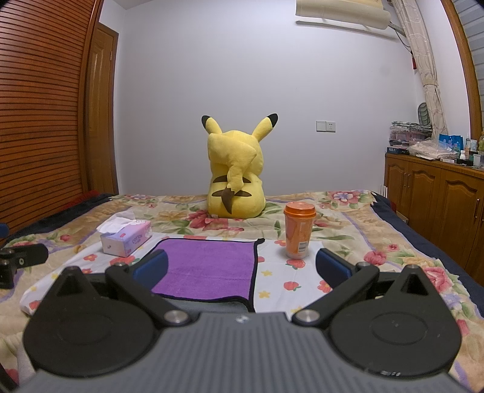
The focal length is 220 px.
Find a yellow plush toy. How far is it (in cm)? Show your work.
Position in the image: (236, 194)
Opposite edges: (240, 131), (242, 218)
Size in the image = √((242 - 240)² + (218 - 131)²) = 87 px
Real size ≈ 35.7 cm
Distance = focal length · real size / size in the image = 220 · 35.7 / 87 = 90.3 cm
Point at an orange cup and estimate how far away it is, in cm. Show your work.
Position in the image: (299, 214)
Opposite edges: (300, 201), (300, 258)
Size in the image = 258 - 201 = 57 px
Real size ≈ 14.5 cm
Distance = focal length · real size / size in the image = 220 · 14.5 / 57 = 56.0 cm
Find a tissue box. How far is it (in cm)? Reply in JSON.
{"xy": [121, 243], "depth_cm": 52.3}
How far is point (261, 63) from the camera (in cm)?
164.8
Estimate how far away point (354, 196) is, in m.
1.06
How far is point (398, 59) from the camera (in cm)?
144.5
